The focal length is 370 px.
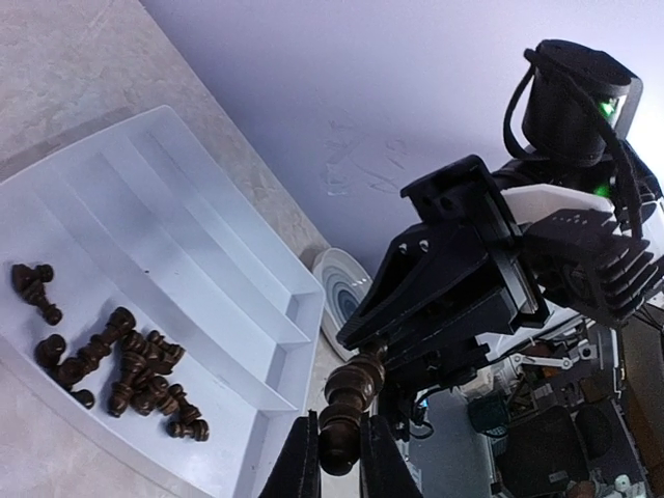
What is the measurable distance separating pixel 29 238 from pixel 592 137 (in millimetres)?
342

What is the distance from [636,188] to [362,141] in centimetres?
50.0

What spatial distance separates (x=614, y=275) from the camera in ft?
0.29

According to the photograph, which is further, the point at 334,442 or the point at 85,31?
the point at 85,31

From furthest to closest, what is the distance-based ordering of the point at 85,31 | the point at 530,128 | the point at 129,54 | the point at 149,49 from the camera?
the point at 149,49 → the point at 129,54 → the point at 85,31 → the point at 530,128

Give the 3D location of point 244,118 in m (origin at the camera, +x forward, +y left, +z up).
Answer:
(0.578, 0.149, 0.220)

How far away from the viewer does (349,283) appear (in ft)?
1.79

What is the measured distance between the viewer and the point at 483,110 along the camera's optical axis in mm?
527

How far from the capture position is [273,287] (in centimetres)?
39.3

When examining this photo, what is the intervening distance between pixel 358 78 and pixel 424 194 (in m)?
0.42

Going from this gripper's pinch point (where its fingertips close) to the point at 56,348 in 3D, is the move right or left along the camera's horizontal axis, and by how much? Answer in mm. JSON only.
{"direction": "left", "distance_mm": 144}

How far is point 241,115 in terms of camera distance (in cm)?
57.6

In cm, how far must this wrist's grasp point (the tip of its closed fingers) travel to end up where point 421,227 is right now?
13.0

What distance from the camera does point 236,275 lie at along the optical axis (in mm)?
309

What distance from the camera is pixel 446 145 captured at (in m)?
0.56

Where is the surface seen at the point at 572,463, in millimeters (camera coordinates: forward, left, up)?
(1334, -1187, -1061)

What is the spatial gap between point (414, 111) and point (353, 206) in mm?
196

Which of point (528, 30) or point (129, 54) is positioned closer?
point (129, 54)

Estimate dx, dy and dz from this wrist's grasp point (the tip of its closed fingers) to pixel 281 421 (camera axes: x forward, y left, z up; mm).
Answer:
(181, 43, -89)

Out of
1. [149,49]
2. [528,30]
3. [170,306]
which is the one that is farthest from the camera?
[528,30]

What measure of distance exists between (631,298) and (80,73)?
430mm

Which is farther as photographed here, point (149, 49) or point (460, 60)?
point (460, 60)

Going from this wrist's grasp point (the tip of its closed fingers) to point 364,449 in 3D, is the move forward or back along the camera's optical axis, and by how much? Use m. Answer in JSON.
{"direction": "back", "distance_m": 0.020}

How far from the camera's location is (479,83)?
50.7 centimetres

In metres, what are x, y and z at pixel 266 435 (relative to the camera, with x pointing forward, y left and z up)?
(0.271, 0.055, -0.152)

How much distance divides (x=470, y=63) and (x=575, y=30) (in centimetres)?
20.0

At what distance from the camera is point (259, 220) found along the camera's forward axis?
14.58 inches
